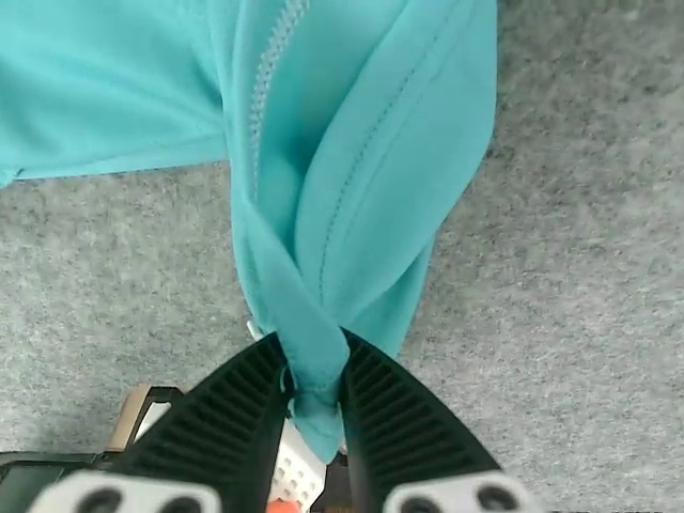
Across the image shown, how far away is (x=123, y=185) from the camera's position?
7.65 inches

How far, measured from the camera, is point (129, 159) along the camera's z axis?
0.568ft

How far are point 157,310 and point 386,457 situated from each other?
168 millimetres

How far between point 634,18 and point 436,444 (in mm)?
150

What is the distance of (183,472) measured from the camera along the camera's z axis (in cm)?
8.1

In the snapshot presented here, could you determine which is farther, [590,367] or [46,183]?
[590,367]

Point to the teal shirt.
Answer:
(353, 161)

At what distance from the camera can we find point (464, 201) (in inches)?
7.45

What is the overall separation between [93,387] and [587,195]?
0.823 ft

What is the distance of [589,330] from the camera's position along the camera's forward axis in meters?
0.216

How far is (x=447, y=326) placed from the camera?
21.9cm

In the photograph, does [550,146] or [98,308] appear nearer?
[550,146]

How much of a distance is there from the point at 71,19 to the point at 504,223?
163mm

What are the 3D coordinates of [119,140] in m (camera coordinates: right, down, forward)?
(-0.078, -0.039, 0.161)

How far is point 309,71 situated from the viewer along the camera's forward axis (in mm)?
132

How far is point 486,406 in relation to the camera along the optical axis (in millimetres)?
241

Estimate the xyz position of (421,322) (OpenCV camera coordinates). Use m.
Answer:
(0.031, 0.030, 0.218)

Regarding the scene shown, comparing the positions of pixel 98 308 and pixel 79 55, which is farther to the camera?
pixel 98 308
